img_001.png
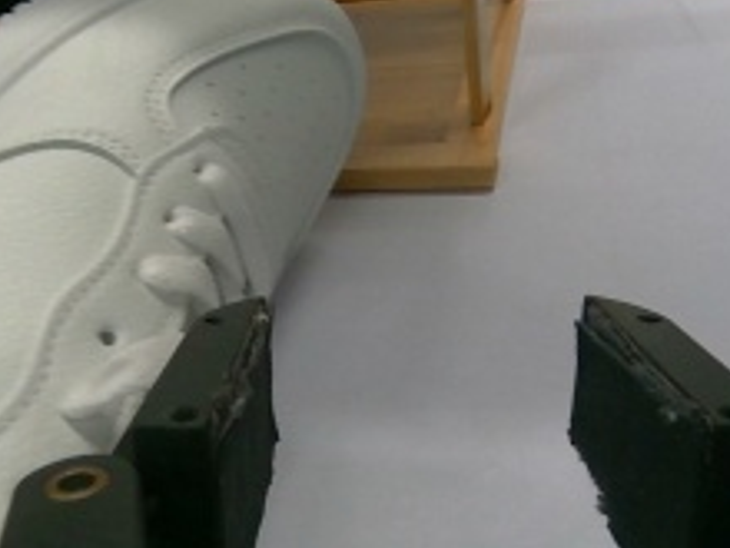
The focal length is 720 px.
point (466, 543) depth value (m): 0.17
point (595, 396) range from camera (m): 0.09
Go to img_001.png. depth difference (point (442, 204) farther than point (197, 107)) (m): 0.11
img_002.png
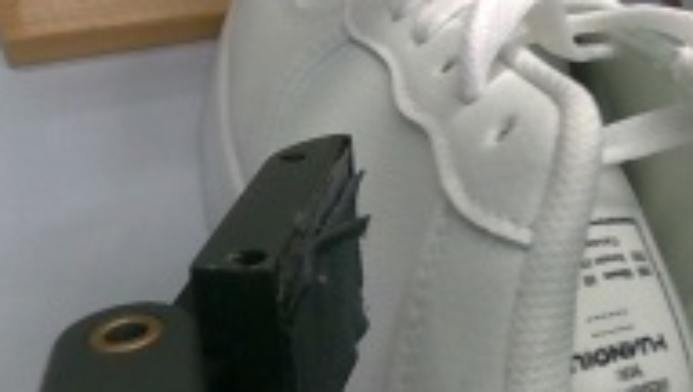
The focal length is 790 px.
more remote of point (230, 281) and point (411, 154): point (411, 154)
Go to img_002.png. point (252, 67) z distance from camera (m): 0.20
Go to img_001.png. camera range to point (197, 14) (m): 0.18
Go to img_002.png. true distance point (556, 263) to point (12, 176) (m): 0.16
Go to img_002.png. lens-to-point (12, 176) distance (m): 0.22
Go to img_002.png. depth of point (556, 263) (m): 0.10
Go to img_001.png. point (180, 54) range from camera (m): 0.18
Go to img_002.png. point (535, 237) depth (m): 0.11
